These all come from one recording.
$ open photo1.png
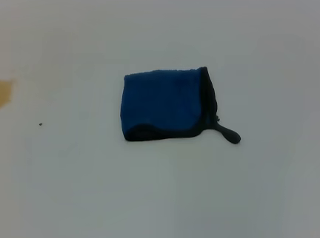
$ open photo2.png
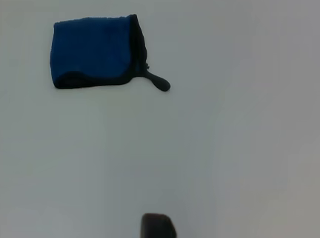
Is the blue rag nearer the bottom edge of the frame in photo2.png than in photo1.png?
No.
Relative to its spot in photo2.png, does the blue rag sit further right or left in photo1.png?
Right.
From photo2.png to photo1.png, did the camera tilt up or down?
Up.
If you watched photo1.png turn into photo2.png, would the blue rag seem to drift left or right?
Left.
